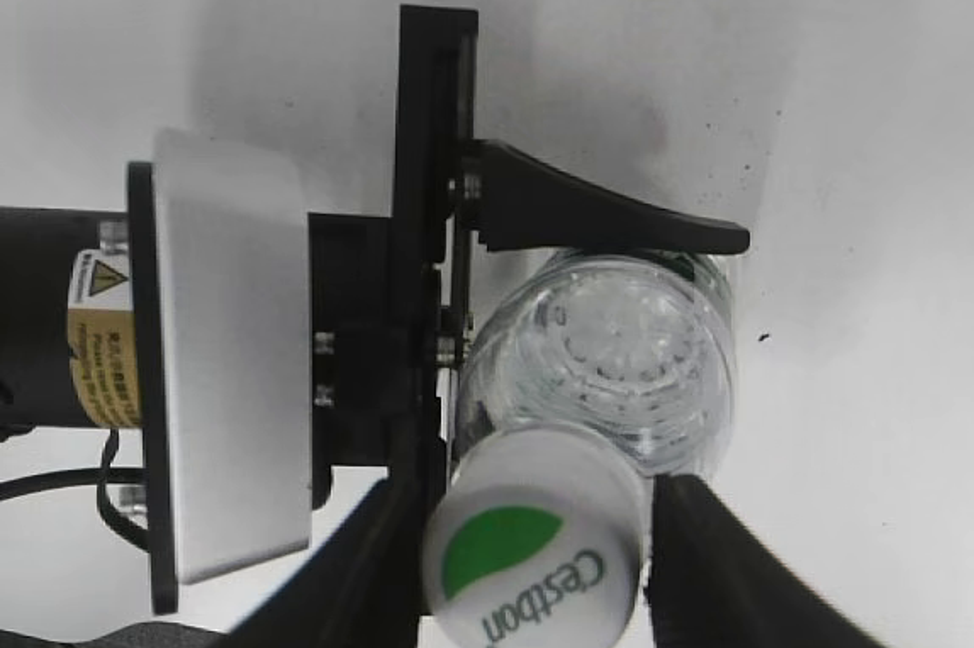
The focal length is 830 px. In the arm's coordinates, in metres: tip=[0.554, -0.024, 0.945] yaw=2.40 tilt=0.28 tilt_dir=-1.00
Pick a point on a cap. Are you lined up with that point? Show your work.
Cap: pixel (535, 574)
Spot straight below the gripper: (539, 538)
Offset right in the picture ≈ 0.001 m
Offset up in the picture ≈ 0.000 m
Picture right, in the arm's axes = (cos(yaw), sin(yaw)) = (cos(2.40), sin(2.40)) = (-0.737, 0.675)
Picture up, in the arm's axes = (-sin(yaw), cos(yaw)) = (-0.675, -0.737)
Move = offset right × picture right + offset up × picture up = 0.001 × (-0.737, 0.675) + 0.000 × (-0.675, -0.737) = (-0.001, 0.001) m
Target = tip + move = (0.554, -0.024) + (-0.001, 0.001) = (0.553, -0.023) m
Distance to move = √((-0.001)² + 0.001²) = 0.001 m
Lined up (within 0.02 m)? 0.001 < 0.02, so yes
